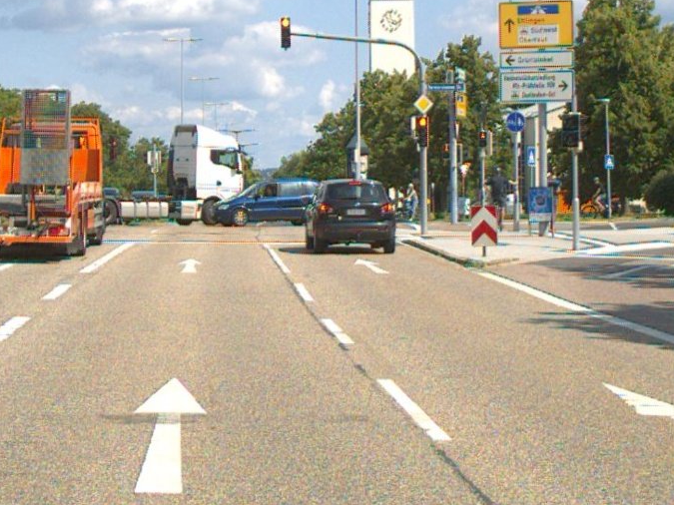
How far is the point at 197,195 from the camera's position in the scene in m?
63.9

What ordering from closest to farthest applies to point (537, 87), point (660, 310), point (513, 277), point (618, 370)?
1. point (618, 370)
2. point (660, 310)
3. point (513, 277)
4. point (537, 87)

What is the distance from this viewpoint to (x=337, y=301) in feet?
71.2

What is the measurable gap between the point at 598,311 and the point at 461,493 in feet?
41.1

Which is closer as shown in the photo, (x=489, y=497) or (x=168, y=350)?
(x=489, y=497)

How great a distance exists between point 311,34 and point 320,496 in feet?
125

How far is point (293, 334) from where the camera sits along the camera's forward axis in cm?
1693

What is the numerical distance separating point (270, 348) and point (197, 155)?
160 feet

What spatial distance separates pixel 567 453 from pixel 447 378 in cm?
369

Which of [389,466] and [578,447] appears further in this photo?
[578,447]

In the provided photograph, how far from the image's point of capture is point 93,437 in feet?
32.2

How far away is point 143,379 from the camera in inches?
501

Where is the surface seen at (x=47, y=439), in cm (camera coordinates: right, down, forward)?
(-174, 107, 967)

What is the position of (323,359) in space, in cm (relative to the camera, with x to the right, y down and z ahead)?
(-13, 92, 1450)

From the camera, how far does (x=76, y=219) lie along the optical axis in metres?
31.9

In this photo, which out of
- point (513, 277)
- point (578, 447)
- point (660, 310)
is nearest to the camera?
point (578, 447)

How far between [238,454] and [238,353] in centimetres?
566

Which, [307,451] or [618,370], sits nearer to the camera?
[307,451]

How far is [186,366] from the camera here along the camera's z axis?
13671 millimetres

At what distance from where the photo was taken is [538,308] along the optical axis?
20.8m

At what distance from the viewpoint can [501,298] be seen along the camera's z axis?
2258 centimetres

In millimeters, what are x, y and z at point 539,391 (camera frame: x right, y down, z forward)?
(1544, 1010, 12516)

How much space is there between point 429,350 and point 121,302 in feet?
21.6
